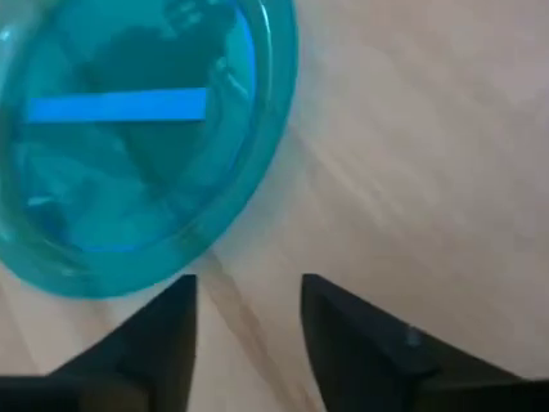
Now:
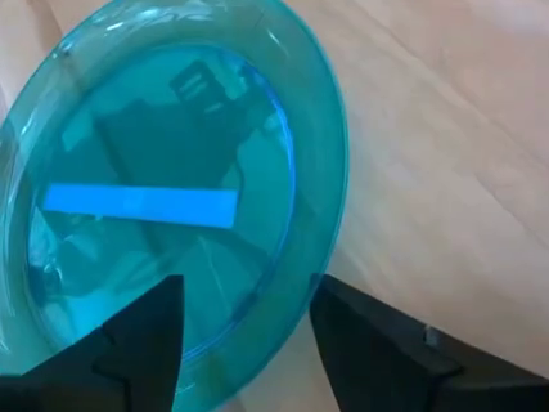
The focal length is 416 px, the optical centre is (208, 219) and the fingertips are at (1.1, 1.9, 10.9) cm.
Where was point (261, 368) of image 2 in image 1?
[228, 225]
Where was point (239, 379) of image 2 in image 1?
[214, 240]
